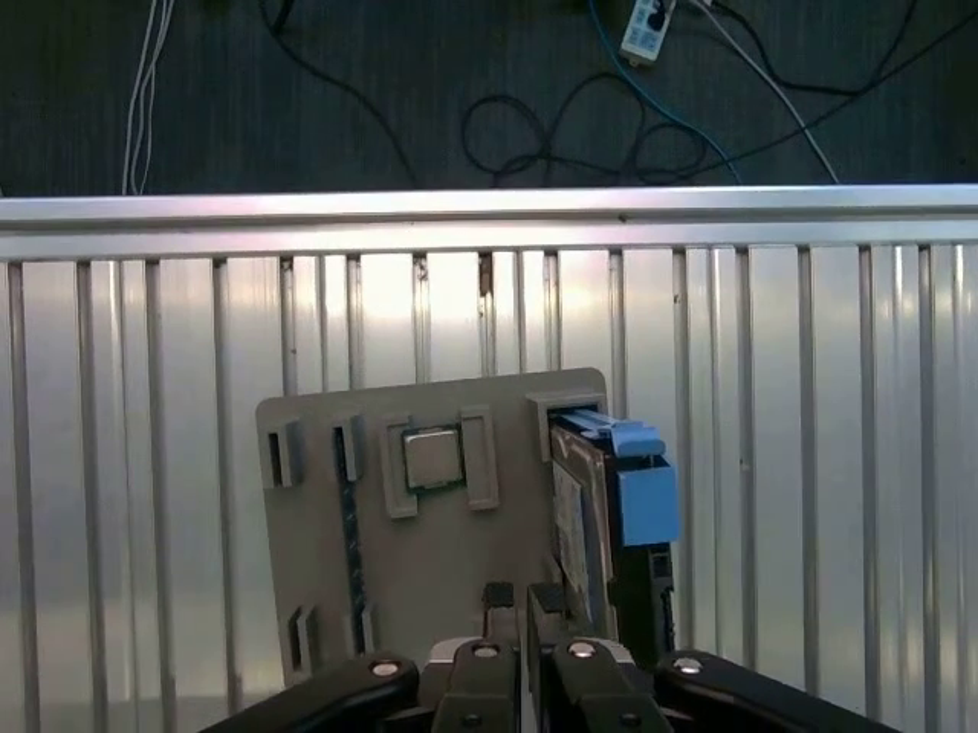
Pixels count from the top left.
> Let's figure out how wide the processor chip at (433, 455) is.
3.2 centimeters
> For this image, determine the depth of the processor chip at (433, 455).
35.0 centimeters
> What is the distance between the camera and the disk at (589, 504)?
24.0 centimeters
